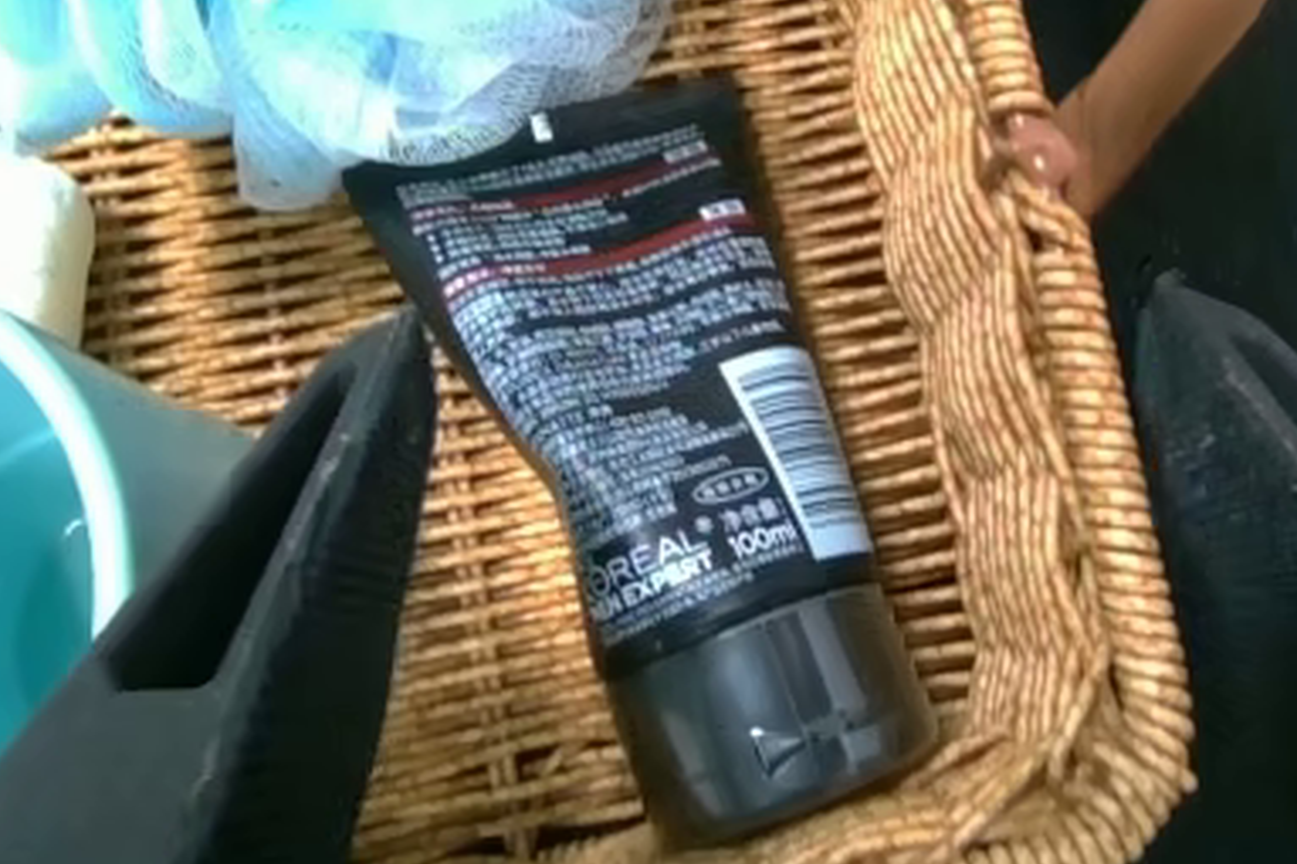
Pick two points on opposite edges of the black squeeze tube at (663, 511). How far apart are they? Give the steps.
Real size ≈ 12.5 cm
Edge pixels: (535, 120), (767, 828)
Apparent size = sqrt((767 - 535)^2 + (828 - 120)^2) = 745 px
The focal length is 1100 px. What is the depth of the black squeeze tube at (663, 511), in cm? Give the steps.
Distance from the camera = focal length * real size / apparent size = 1100 * 12.5 / 745 = 18.5 cm
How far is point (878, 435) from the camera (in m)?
0.213
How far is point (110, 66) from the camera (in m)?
0.160
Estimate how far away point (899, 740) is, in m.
0.170
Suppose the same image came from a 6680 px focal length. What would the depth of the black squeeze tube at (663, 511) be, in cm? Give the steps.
Distance from the camera = focal length * real size / apparent size = 6680 * 12.5 / 745 = 112.1 cm
